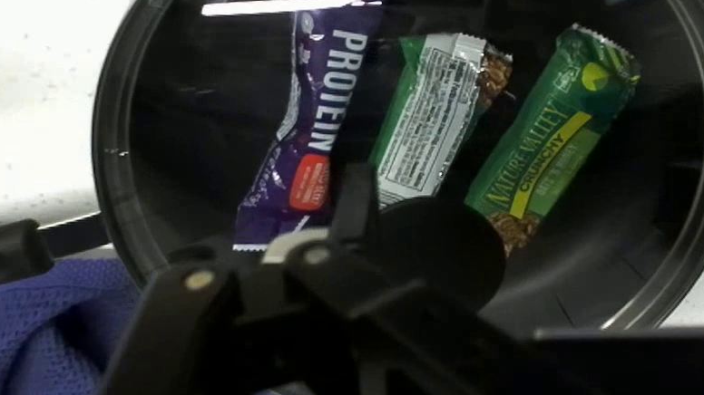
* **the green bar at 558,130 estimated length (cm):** 10.4
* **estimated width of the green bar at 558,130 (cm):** 4.0
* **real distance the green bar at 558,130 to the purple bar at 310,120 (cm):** 11.8
